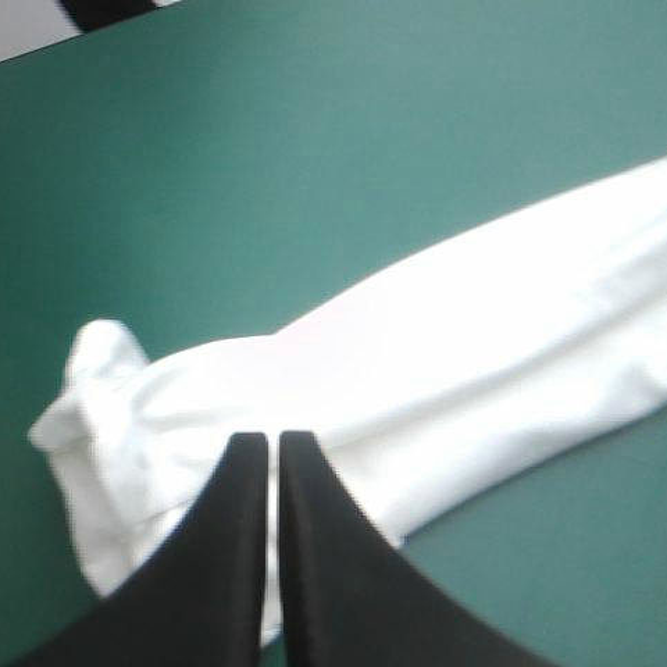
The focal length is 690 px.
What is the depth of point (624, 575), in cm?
31.0
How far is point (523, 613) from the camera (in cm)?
30.6
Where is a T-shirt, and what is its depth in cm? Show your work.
Location: (457, 361)
Edges: (372, 277), (442, 512)
Apparent size = √((442 − 372)² + (512 − 277)²) = 245 px
Actual size ≈ 13.0 cm
Depth = focal length × actual size / apparent size = 690 × 13.0 / 245 = 36.6 cm
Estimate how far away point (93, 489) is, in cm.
33.1
